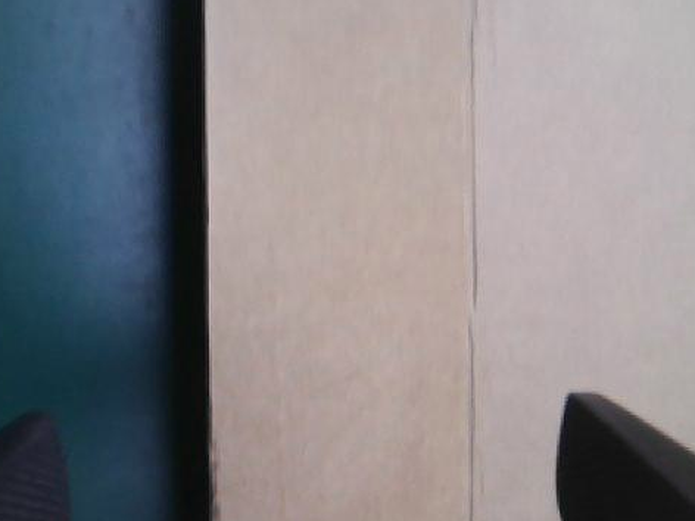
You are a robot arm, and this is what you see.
range to the box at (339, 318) from gripper tips: 11 centimetres
